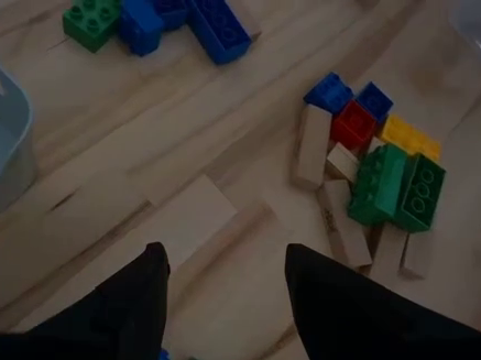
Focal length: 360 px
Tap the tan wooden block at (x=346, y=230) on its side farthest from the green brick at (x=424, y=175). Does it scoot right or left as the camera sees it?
right
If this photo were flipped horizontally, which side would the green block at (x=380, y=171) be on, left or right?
left
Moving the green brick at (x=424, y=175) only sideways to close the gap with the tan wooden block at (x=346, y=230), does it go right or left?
left
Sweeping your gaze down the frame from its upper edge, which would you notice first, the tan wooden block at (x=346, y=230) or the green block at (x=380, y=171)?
the green block
